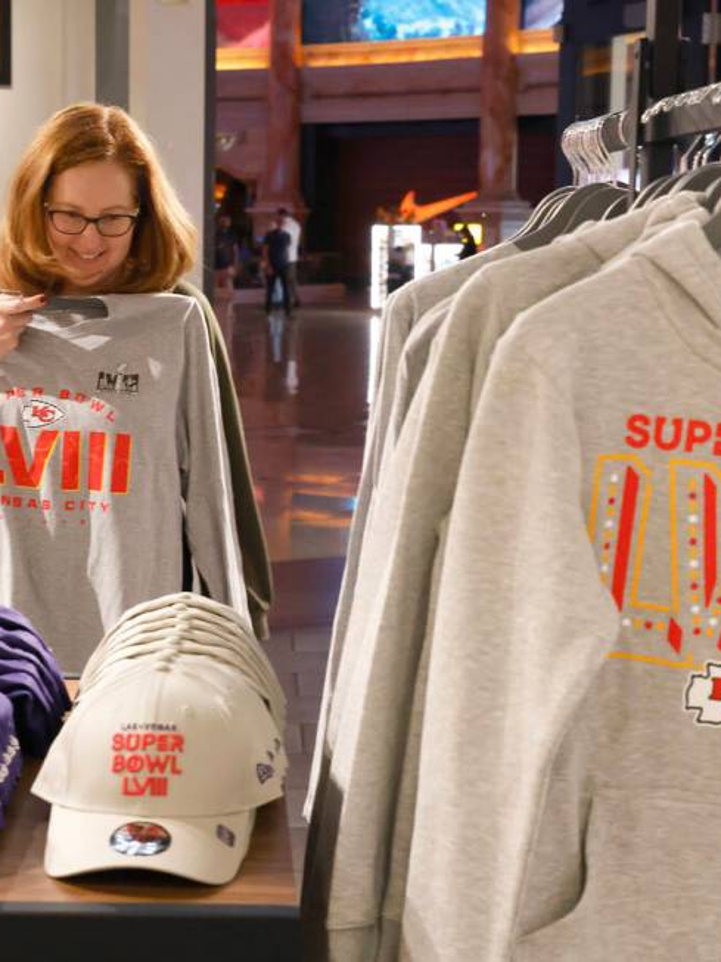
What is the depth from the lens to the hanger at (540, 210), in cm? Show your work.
Edges: (569, 185), (514, 240)
Physical size parallel to the image plane ≈ 11.2 cm
Apparent size = √((569 - 514)² + (240 - 185)²) = 78 px
Focal length ≈ 1580 px
Depth = focal length · physical size / apparent size = 1580 · 11.2 / 78 = 226.9 cm
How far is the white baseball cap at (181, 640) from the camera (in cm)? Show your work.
Edges: (81, 674), (284, 701)
Physical size parallel to the image plane ≈ 18.9 cm
Apparent size = √((284 - 81)² + (701 - 674)²) = 205 px
Depth = focal length · physical size / apparent size = 1580 · 18.9 / 205 = 145.7 cm
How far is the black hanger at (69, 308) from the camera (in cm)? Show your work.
Edges: (39, 310), (108, 310)
Physical size parallel to the image plane ≈ 10.5 cm
Apparent size = 108 - 39 = 69 px
Depth = focal length · physical size / apparent size = 1580 · 10.5 / 69 = 240.4 cm
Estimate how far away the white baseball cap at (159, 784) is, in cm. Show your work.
Edges: (33, 781), (284, 779)
Physical size parallel to the image plane ≈ 20.9 cm
Apparent size = √((284 - 33)² + (781 - 779)²) = 251 px
Depth = focal length · physical size / apparent size = 1580 · 20.9 / 251 = 131.6 cm
